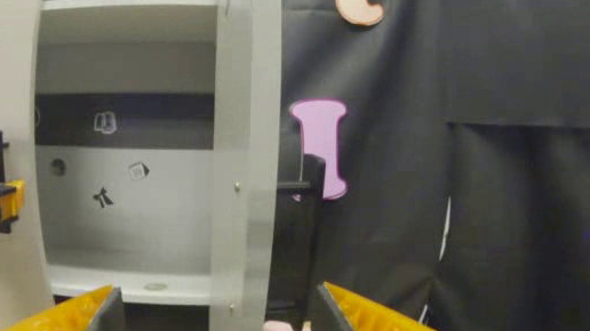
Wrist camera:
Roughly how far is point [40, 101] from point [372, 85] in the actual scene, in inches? 34.8 inches
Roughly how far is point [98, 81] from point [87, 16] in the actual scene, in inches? 11.3 inches
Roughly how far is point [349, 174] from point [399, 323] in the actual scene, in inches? 38.6 inches
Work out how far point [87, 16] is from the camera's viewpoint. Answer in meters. 0.412 meters
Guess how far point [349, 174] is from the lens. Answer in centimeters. 108.7 centimeters
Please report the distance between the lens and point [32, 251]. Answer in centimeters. 39.0 centimeters
